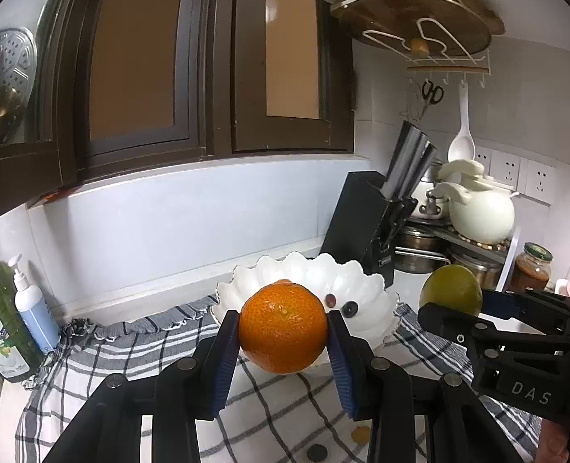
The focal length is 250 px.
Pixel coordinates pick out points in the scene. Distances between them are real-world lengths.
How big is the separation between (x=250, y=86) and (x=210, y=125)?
0.394 feet

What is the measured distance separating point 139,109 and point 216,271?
0.393m

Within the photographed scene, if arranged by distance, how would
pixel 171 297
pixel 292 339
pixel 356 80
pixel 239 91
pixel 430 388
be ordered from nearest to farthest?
1. pixel 430 388
2. pixel 292 339
3. pixel 171 297
4. pixel 239 91
5. pixel 356 80

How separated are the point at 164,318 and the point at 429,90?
76.8 centimetres

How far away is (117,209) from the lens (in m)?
0.345

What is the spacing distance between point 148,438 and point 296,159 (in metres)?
0.547

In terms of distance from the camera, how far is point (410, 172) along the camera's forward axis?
1.243 ft

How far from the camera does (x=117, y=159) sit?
0.429 metres

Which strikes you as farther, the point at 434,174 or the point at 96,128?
the point at 434,174

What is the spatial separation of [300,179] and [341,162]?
126 millimetres

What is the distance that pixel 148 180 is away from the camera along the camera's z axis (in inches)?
14.34

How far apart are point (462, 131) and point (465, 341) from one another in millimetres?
547

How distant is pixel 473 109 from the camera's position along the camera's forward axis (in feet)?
1.535

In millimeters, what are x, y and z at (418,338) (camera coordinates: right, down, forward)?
(223, 172, 345)

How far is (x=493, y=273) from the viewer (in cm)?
39.5

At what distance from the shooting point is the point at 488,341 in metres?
0.083

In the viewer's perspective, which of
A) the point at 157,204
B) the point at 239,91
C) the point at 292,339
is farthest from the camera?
the point at 239,91

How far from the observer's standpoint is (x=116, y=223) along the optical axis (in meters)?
0.349

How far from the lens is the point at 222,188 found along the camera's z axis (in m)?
0.442

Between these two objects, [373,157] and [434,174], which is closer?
[434,174]

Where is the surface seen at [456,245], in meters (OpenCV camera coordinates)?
(0.375, 0.023, 0.458)

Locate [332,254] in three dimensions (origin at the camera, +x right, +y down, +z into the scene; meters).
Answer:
(0.103, 0.049, 0.536)

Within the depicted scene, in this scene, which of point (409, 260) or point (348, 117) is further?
point (348, 117)
